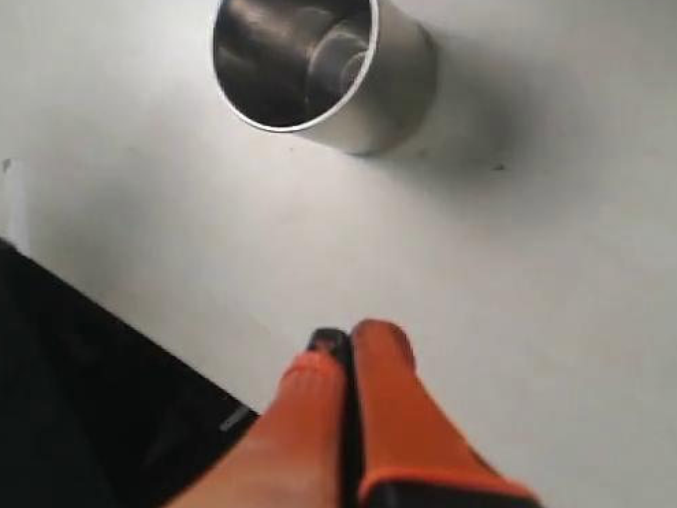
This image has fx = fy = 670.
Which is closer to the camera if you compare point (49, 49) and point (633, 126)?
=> Point (633, 126)
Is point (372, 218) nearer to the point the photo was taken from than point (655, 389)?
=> No
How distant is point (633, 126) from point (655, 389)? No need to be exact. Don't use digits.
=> Eleven centimetres
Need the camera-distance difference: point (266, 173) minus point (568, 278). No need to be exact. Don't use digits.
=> Eight centimetres
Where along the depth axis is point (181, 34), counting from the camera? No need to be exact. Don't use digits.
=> Forty-two centimetres
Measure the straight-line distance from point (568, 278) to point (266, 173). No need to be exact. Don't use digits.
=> Seventeen centimetres
